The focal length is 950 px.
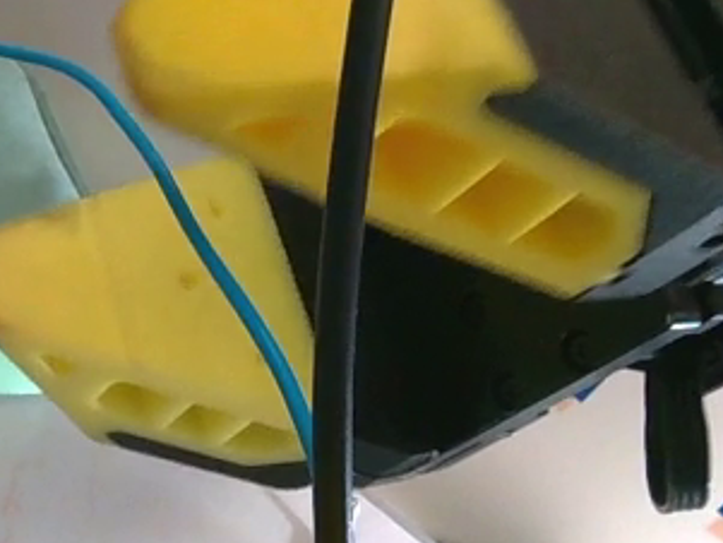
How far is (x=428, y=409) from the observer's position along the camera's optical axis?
167 millimetres

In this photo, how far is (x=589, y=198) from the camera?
10.5cm

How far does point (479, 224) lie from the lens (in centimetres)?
10.8

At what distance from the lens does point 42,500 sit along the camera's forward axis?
1.630 ft

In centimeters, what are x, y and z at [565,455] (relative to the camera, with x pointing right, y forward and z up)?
(15.0, 69.8, -13.5)

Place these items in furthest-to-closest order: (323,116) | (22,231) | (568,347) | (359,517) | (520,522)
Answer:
(520,522) > (359,517) > (568,347) > (22,231) > (323,116)

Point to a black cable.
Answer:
(356, 118)

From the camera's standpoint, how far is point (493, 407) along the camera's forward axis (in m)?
0.159

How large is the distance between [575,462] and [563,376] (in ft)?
1.886

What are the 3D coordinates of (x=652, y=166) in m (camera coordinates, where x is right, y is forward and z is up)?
(0.031, 0.103, 0.011)

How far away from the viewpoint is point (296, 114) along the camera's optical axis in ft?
0.297

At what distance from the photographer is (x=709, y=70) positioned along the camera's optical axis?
0.134m

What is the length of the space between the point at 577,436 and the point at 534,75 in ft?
2.069

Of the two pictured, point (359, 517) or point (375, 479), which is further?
point (359, 517)

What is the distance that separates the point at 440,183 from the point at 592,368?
0.060 meters

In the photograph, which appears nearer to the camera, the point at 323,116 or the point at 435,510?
the point at 323,116

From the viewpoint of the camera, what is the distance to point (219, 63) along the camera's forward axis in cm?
8.9
